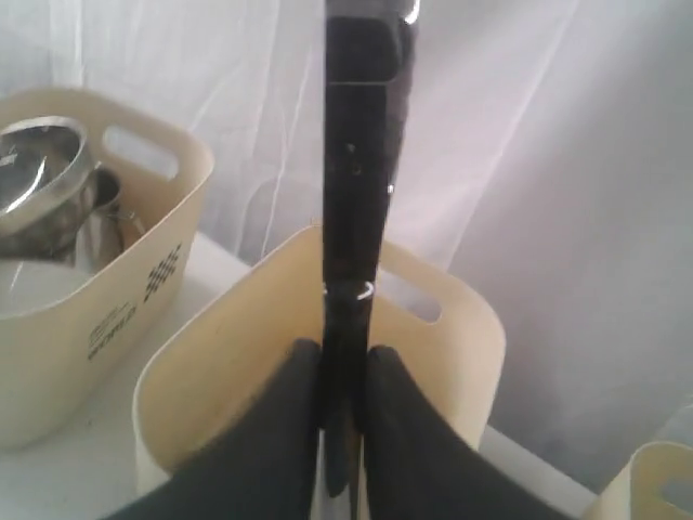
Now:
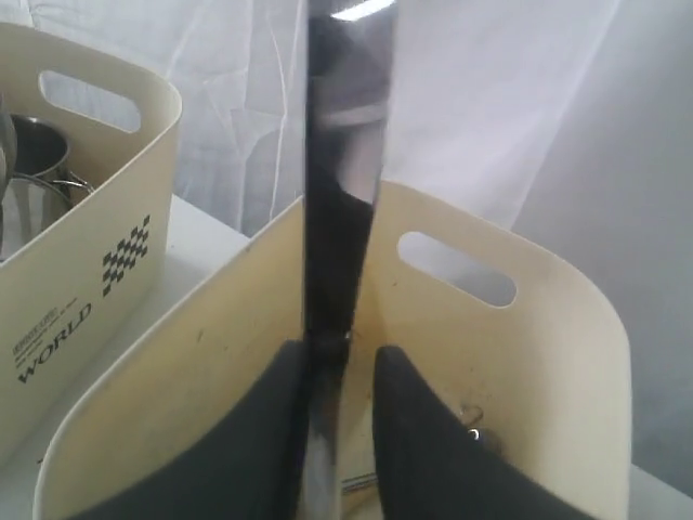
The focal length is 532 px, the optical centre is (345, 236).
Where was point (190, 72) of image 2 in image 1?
[209, 128]
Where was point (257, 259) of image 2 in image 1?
[261, 279]
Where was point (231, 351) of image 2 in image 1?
[239, 341]
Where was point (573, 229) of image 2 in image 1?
[493, 270]
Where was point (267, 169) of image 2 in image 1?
[266, 208]
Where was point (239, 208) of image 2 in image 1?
[239, 240]
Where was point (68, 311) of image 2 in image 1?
[122, 311]
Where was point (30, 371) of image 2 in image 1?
[95, 352]
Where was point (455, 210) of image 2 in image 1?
[401, 252]
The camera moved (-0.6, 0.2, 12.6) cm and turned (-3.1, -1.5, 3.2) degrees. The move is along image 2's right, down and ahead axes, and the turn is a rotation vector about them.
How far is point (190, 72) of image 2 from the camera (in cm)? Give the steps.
Match in image 1: (209, 128)
Lens distortion: small
With the camera's turn undone = (209, 128) rotated by (3.1, 1.5, -3.2) degrees = (216, 106)
Shift in y = 106 − 72 = 34 px
Pixels from centre = 106 − 236 = -130 px
Depth = (focal length × move down − pixels from centre × move ahead) / shift = (532 × 0.2 − (-130) × 12.6) / 34 = (106.4 − (-1638)) / 34 = 1744.4 / 34 = 51.3 cm
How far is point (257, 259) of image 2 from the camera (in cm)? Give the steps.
Match in image 1: (261, 279)
Lens distortion: small
With the camera's turn undone = (261, 279) rotated by (3.1, 1.5, -3.2) degrees = (277, 254)
Shift in x = 277 − 257 = 20 px
Pixels from centre = 277 − 345 = -68 px
Depth = (focal length × move right − pixels from centre × move ahead) / shift = (532 × (-0.6) − (-68) × 12.6) / 20 = (-319.2 − (-856.8)) / 20 = 537.6 / 20 = 26.9 cm
